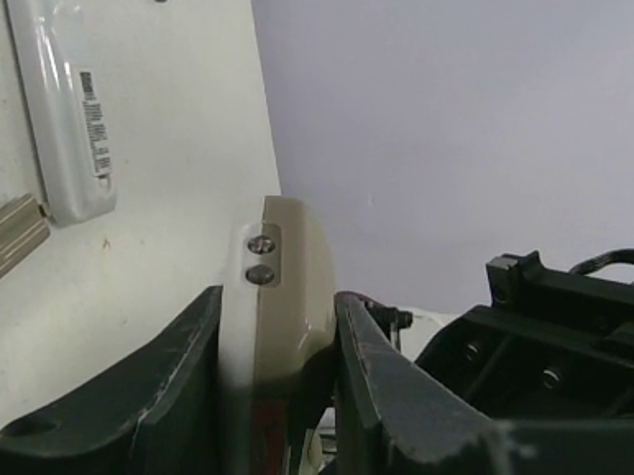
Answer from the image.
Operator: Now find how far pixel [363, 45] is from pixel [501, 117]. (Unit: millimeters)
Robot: 181 millimeters.
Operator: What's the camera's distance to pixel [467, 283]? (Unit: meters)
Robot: 0.814 meters.
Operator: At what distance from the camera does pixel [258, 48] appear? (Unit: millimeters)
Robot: 775 millimeters.
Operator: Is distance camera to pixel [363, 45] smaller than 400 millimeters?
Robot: No.
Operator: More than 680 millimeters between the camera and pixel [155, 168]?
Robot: No.
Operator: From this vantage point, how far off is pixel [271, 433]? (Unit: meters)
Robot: 0.110 meters.
